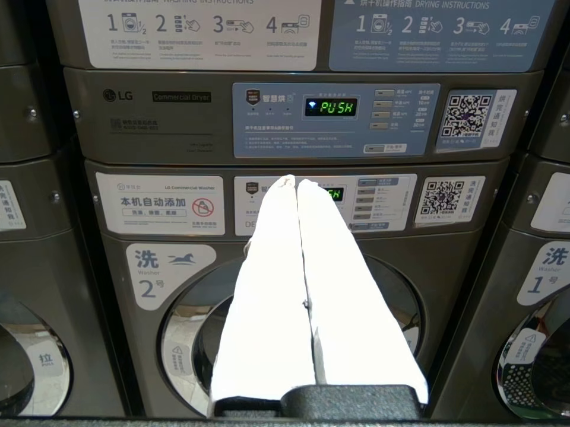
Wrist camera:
the depth at pixel 455,212?
A) 66 cm
B) 43 cm
=> A)
Quick one: depth of pixel 128,405?
A) 152 cm
B) 89 cm
=> B)
Depth-wise, pixel 538,225 or pixel 38,182: which comes first?
A) pixel 38,182
B) pixel 538,225
=> A)
Which sits in front relative to the camera, pixel 184,255 or pixel 50,366?
A) pixel 50,366
B) pixel 184,255
=> B)
Where along the depth axis is pixel 116,353, counting from the camera?
A) 30 cm
B) 81 cm
C) 49 cm
=> B)
If I drew a straight line from pixel 128,405 to pixel 38,182, how long would it be?
A) 60 cm
B) 12 cm
C) 35 cm
D) 20 cm
=> A)
